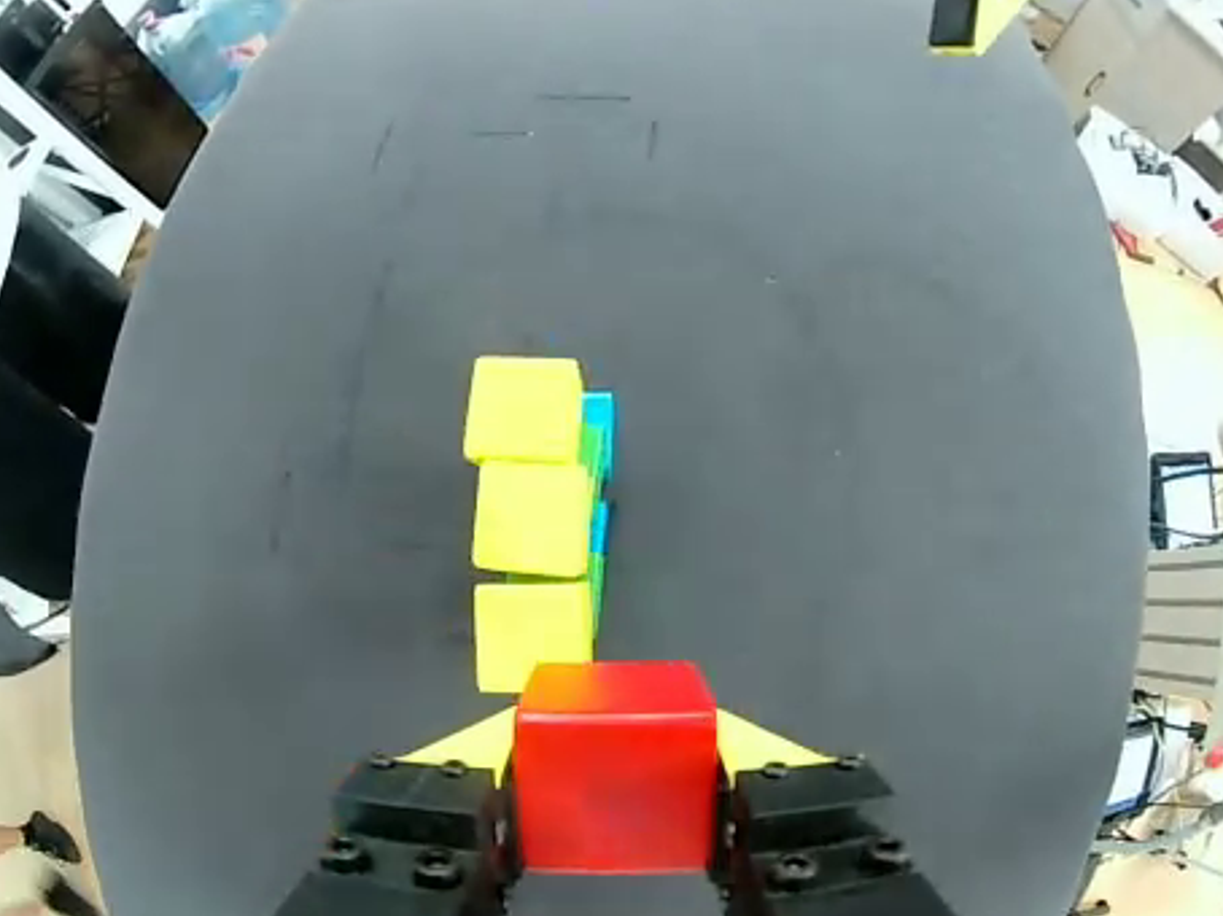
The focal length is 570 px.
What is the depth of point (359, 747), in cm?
23.2
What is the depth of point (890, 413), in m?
0.248
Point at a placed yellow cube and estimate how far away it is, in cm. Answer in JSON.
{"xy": [537, 507], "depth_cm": 15.8}
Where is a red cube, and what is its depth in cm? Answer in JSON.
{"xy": [615, 736], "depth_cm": 8.2}
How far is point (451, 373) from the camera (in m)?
0.254
